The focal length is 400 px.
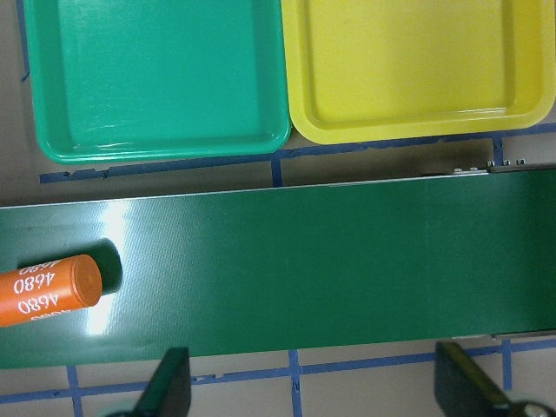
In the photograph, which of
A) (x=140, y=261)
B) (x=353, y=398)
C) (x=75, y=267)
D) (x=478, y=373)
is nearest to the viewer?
(x=478, y=373)

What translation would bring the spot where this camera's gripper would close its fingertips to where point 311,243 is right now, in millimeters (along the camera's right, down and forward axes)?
(15, -26, 204)

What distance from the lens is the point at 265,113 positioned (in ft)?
1.364

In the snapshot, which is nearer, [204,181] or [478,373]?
[478,373]

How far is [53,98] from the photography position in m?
0.403

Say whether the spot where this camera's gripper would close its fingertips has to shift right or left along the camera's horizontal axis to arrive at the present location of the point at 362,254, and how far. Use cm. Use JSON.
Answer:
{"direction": "right", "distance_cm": 6.1}

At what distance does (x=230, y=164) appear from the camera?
425mm

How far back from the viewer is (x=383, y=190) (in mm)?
359

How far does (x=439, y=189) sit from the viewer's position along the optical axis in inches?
14.17

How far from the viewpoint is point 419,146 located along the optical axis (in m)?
0.426

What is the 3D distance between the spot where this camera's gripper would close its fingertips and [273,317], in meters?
0.214

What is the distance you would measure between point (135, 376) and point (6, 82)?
343 millimetres

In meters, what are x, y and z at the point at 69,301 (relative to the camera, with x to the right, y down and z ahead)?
(-0.179, 0.080, 0.337)

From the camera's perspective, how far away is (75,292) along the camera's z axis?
0.335m

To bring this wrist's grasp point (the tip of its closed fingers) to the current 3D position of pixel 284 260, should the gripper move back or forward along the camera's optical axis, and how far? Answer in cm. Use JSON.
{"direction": "forward", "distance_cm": 20.5}

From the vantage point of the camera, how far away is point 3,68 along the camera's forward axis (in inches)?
16.30

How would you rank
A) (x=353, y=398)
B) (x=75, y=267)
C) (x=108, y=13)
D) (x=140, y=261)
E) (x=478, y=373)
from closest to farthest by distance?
1. (x=478, y=373)
2. (x=75, y=267)
3. (x=140, y=261)
4. (x=108, y=13)
5. (x=353, y=398)

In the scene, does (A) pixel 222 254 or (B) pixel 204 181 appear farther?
(B) pixel 204 181

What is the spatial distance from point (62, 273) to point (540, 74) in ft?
1.579

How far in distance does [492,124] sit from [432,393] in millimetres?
301

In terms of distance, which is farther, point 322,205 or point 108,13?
point 108,13

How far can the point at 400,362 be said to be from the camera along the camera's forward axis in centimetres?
44.9

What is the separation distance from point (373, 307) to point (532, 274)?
14.9 cm

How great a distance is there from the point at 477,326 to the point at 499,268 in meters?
0.057

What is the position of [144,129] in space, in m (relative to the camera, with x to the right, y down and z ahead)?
(-0.144, -0.079, 0.419)

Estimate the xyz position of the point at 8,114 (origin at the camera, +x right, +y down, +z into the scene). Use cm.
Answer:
(-28.8, -9.6, 41.8)

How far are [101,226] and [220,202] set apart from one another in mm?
110
